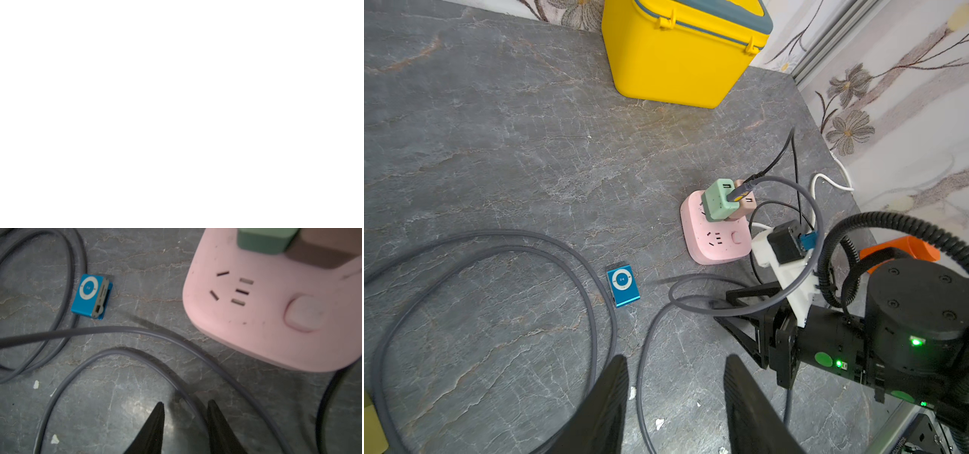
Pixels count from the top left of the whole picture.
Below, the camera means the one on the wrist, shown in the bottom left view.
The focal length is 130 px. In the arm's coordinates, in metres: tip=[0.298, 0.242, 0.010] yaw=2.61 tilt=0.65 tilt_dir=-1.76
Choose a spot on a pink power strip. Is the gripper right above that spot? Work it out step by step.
Pink power strip: at (274, 321)
Where the gripper would land: (185, 409)
Offset right in the picture ~ 0.055 m
Offset up in the picture ~ 0.054 m
Picture right, in the arm's axes = (cos(yaw), sin(yaw)) = (cos(2.61), sin(2.61)) = (-0.862, 0.507)
Picture up, in the arm's axes = (-sin(yaw), cos(yaw)) = (-0.507, -0.862)
Move = offset right * picture right + offset up * picture up = 0.055 * (-0.862, 0.507) + 0.054 * (-0.507, -0.862) = (-0.075, -0.019) m
New position = tip + move = (0.298, 0.242) + (-0.075, -0.019) = (0.223, 0.223) m
Length of the move = sqrt((-0.075)**2 + (-0.019)**2) = 0.077 m
Lined up (within 0.02 m)? 0.077 >= 0.02, so no
